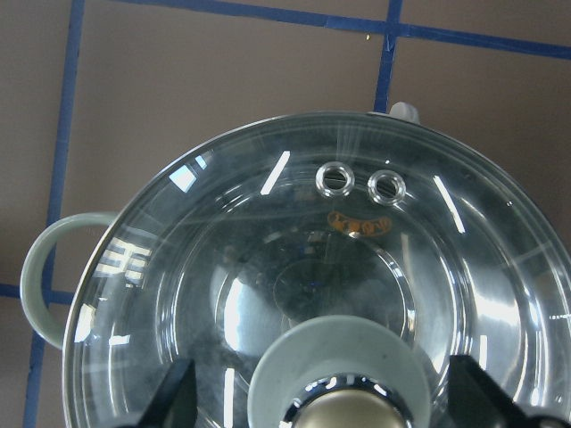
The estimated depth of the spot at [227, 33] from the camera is 12.4 in.
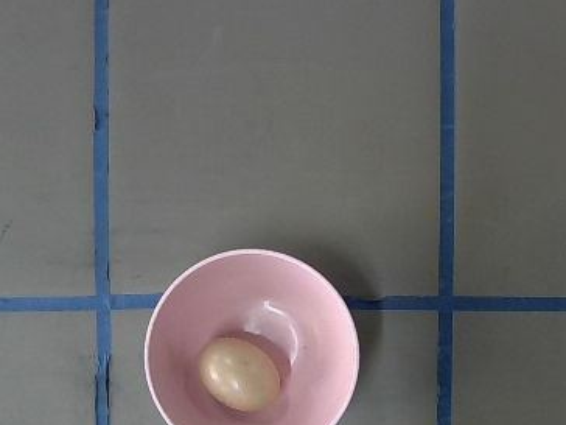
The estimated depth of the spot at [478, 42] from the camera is 19.4 in.
